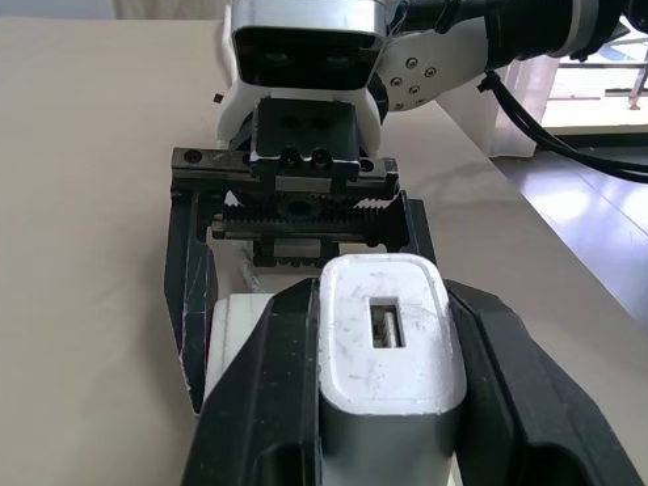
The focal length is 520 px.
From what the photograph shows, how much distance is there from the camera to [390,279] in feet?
0.30

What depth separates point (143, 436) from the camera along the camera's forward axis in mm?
154

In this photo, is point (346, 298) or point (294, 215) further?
point (294, 215)

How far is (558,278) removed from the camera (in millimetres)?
223

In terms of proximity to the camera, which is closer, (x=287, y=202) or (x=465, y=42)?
(x=287, y=202)

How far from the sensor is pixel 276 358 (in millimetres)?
74

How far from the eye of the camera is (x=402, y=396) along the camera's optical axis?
2.83 inches

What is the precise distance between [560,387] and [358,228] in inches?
4.97

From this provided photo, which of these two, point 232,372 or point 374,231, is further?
point 374,231

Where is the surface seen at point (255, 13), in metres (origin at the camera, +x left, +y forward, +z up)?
(0.016, 0.124, 0.055)

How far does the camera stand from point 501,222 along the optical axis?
25.9cm

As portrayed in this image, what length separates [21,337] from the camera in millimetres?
185

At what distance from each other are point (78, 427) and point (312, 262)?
0.323 feet

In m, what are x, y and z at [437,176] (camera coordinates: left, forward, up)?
(-0.064, 0.295, 0.038)

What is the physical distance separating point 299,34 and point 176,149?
0.205 feet

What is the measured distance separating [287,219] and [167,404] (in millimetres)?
74

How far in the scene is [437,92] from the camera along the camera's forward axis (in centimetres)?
25.2

